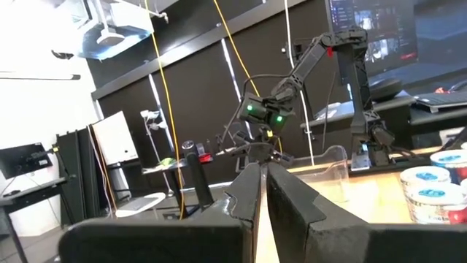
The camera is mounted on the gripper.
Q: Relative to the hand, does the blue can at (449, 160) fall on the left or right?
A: right
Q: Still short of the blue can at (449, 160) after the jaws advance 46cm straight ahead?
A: no
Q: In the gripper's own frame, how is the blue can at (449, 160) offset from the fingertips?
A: right by 28.9cm; down by 9.0cm; forward by 20.0cm
